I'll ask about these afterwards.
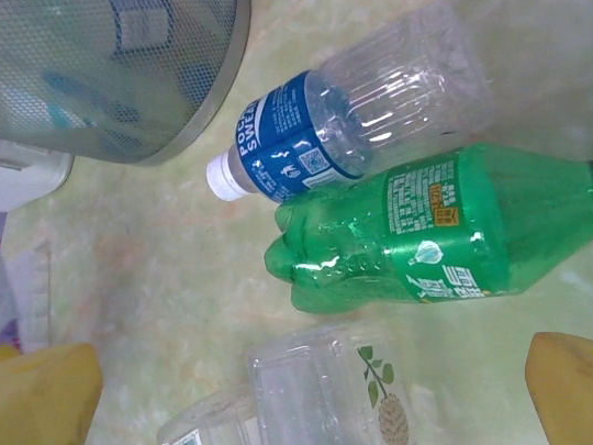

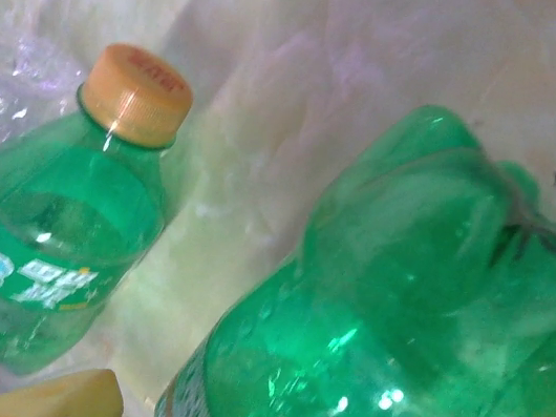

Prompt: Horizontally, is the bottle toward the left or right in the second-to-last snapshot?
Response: right

